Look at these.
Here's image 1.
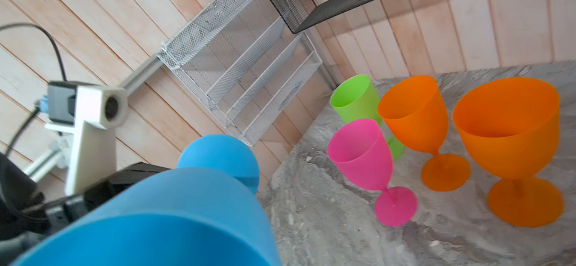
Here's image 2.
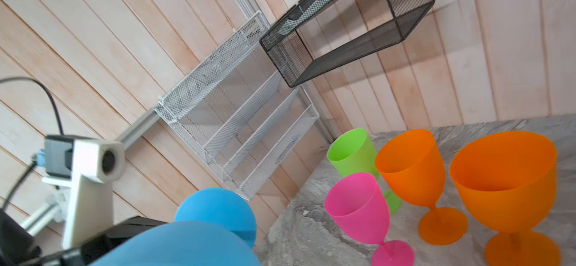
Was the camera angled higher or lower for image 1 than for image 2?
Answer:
Lower
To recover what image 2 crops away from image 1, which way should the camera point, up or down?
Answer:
Down
